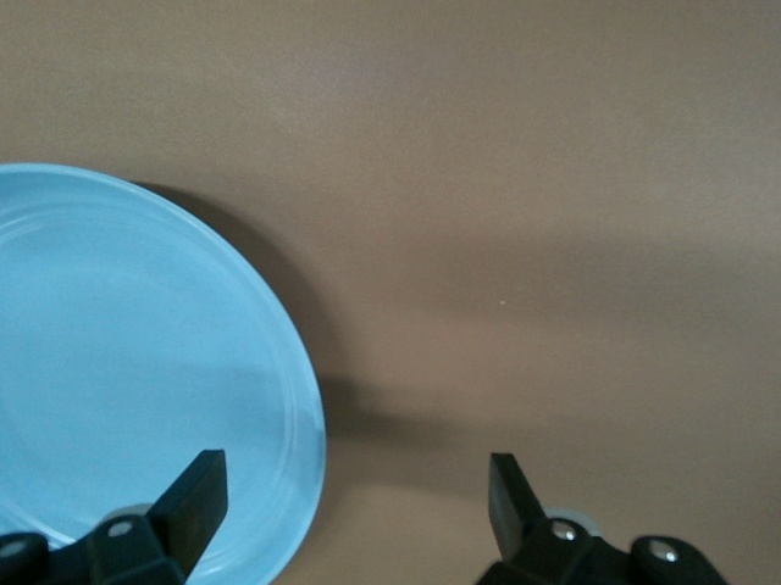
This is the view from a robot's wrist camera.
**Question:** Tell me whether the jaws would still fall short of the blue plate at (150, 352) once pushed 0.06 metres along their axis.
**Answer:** no

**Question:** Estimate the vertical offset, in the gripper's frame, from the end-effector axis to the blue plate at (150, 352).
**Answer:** 0.032 metres up

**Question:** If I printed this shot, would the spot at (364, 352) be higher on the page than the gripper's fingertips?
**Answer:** yes

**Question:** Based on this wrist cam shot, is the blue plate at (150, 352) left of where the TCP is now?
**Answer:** yes

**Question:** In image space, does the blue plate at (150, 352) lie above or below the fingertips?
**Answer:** above

